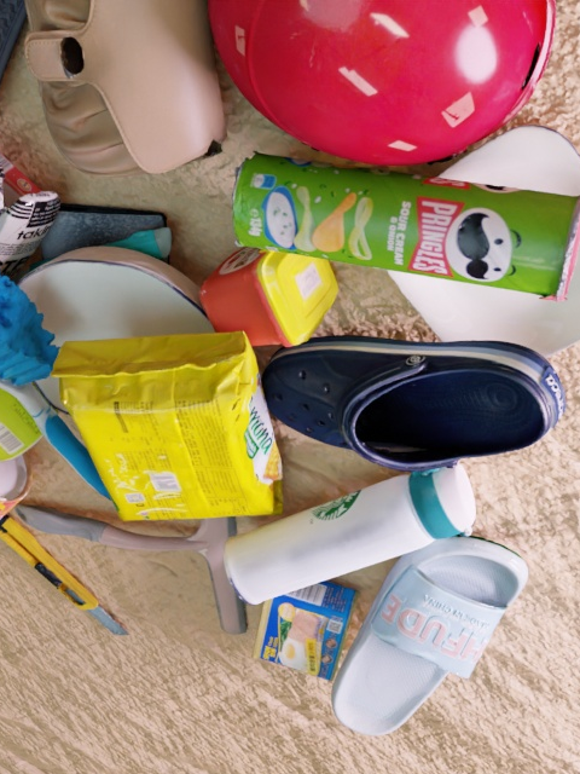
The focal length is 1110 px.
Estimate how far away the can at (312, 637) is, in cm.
107.6
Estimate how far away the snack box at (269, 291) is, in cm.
87.1
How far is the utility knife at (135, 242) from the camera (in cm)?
94.1
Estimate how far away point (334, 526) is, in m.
0.935
